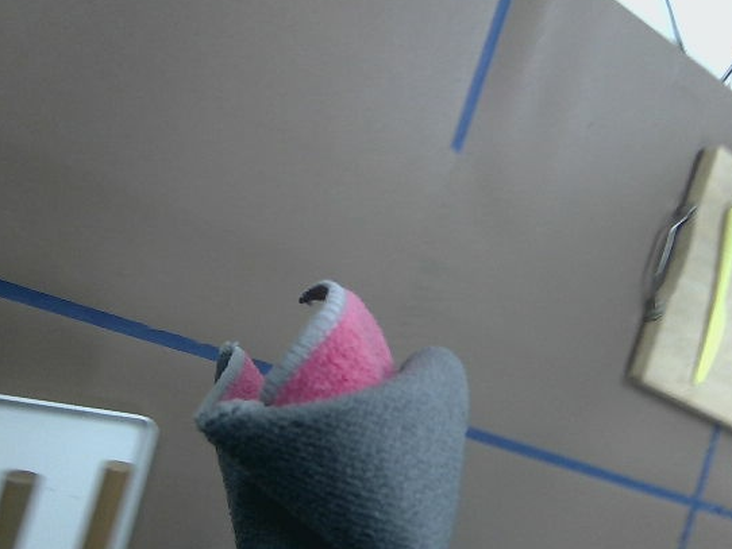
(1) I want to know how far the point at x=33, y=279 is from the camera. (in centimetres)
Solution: 38 cm
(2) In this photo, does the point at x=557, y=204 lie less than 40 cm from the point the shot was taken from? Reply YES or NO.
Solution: NO
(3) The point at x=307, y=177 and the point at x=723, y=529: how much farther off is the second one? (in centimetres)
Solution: 24 cm
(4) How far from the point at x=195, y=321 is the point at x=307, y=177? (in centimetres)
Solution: 13 cm
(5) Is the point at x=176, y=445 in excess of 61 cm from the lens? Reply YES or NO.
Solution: NO
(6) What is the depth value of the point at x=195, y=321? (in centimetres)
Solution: 43 cm
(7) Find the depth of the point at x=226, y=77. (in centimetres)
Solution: 42 cm
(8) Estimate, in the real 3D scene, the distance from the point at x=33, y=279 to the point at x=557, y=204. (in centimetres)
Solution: 42 cm
